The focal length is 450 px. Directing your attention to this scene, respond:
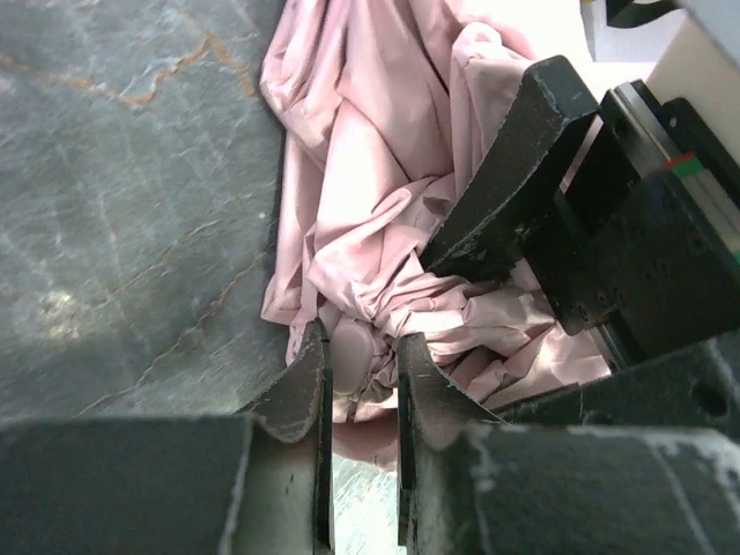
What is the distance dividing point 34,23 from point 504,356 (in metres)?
0.177

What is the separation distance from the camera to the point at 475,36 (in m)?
0.151

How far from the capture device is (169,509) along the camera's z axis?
0.123 ft

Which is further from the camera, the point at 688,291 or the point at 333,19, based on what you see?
the point at 333,19

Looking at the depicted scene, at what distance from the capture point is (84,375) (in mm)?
115

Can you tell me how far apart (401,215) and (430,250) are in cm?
1.8

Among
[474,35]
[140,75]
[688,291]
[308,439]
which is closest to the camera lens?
[308,439]

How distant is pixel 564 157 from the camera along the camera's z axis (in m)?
0.123

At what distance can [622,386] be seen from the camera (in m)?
0.098

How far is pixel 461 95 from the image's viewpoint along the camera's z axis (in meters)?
0.153

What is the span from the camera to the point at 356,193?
0.152 m

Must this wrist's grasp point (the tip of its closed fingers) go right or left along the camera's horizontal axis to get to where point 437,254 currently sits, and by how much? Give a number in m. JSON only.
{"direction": "right", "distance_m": 0.022}

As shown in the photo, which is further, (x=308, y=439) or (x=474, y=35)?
(x=474, y=35)

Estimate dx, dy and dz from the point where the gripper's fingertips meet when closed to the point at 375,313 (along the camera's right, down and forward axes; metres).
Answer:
(0.002, -0.009, -0.017)

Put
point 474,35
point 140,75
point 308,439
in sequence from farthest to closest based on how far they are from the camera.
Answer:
point 474,35
point 140,75
point 308,439

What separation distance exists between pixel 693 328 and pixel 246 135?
0.473ft

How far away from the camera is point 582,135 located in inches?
4.65

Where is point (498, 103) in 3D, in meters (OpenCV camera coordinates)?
(0.040, -0.058, 0.148)

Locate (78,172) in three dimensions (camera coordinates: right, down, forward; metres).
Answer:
(-0.076, -0.027, 0.115)

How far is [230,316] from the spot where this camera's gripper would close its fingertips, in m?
0.047

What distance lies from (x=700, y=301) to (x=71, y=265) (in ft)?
0.497

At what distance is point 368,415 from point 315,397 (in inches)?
2.58

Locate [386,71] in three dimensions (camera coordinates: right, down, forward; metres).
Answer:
(0.003, -0.072, 0.156)

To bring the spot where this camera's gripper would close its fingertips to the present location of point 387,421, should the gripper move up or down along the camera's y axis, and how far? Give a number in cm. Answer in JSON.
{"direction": "down", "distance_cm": 3.0}

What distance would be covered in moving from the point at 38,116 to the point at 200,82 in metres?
0.049

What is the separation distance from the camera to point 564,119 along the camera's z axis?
111mm

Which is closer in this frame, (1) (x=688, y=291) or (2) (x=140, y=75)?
(1) (x=688, y=291)
